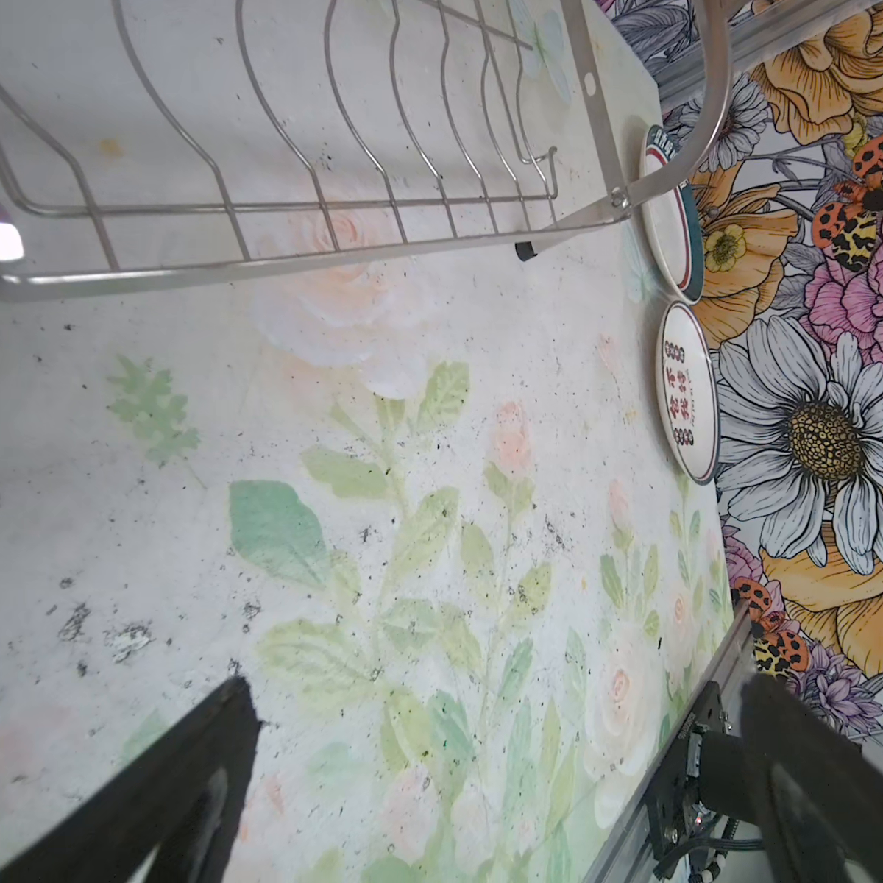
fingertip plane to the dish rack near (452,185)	10.7in
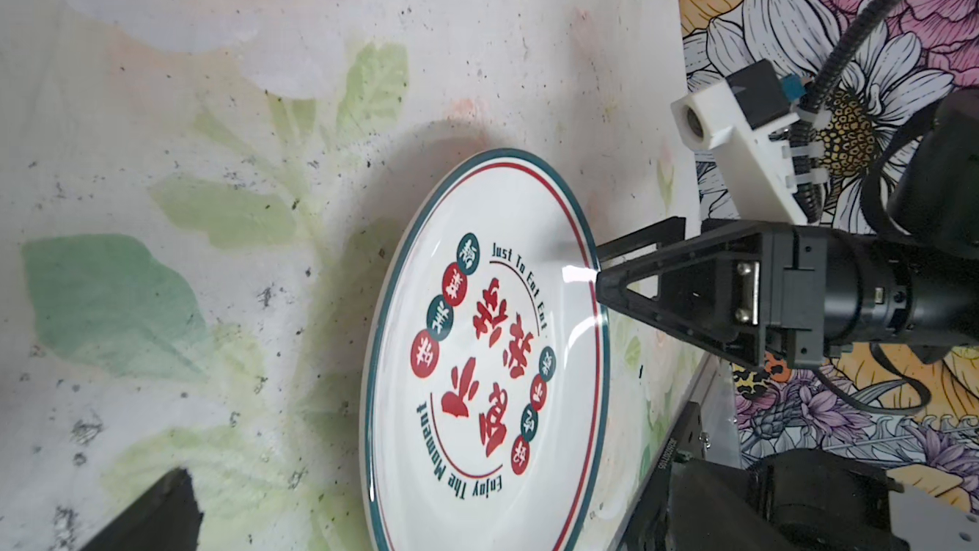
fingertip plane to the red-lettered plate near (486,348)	5.0in
